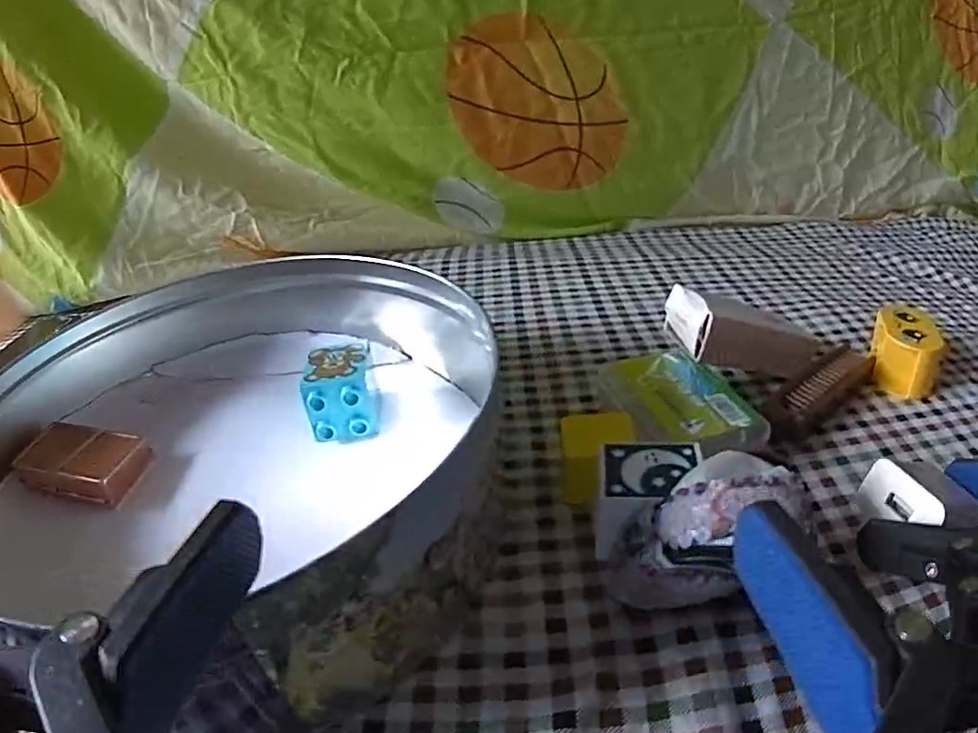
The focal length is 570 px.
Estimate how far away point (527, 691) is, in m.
0.145
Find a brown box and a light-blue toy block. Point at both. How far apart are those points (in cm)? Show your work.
Brown box: pixel (72, 461), depth ≈ 21.7 cm
Light-blue toy block: pixel (337, 394), depth ≈ 24.7 cm
Gap across the image ≈ 13.8 cm
Depth gap = 24.7 − 21.7 = 3.0 cm
Distance = √(gap across the image² + depth gap²) = √(13.8² + 3.0²) = 14.1 cm
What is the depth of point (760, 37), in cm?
43.4
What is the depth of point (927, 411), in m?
0.241
